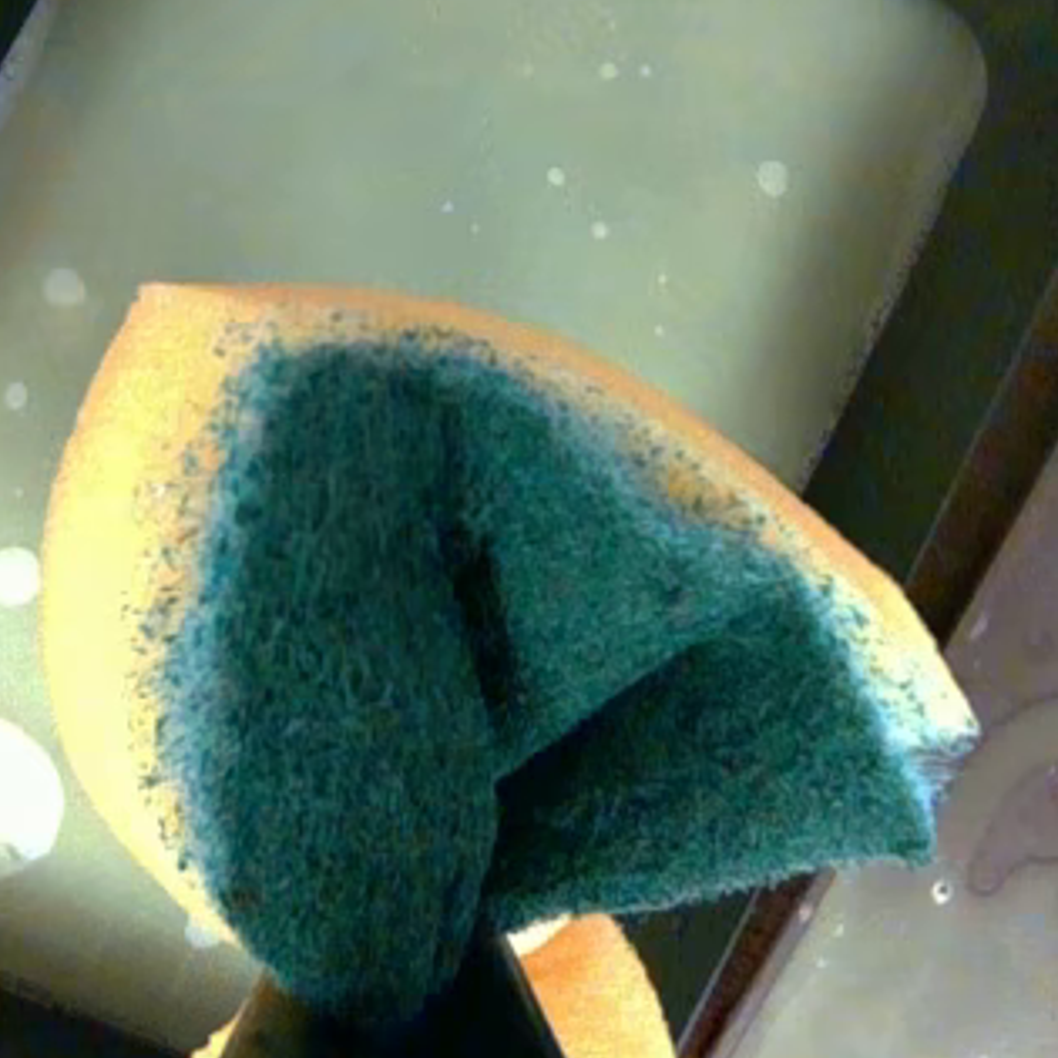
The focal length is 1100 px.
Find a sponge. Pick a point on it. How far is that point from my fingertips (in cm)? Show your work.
Where the fingertips would meet: pixel (390, 940), depth ≈ 9.5 cm
Sponge: pixel (485, 666), depth ≈ 8.2 cm
Ahead = object depth − fingertip depth = 8.2 − 9.5 = -1.3 cm
Right of the fingertips ≈ 0.7 cm
Down from the fingertips ≈ -2.5 cm
Straight-line distance = √(ahead² + right² + down²) = √((-1.3)² + 0.7² + (-2.5)²) = 2.9 cm
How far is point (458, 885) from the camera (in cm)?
7.5
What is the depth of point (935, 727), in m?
0.08
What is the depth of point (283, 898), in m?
0.07
